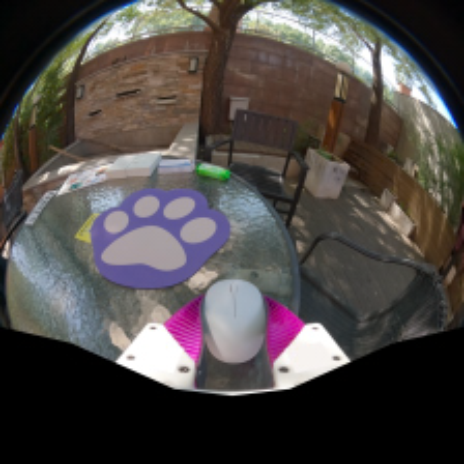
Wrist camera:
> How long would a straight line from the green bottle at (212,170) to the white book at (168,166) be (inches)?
They're about 5.0 inches apart.
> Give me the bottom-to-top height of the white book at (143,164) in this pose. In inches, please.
I'd say 1.2 inches.
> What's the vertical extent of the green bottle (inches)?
It's 0.9 inches tall.
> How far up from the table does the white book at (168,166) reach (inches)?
Its top is 0.9 inches up.
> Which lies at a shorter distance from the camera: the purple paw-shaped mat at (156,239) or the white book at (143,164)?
Going with the purple paw-shaped mat.
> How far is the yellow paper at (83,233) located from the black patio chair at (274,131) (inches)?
Roughly 52.6 inches.
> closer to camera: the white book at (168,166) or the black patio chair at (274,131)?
Going with the white book.
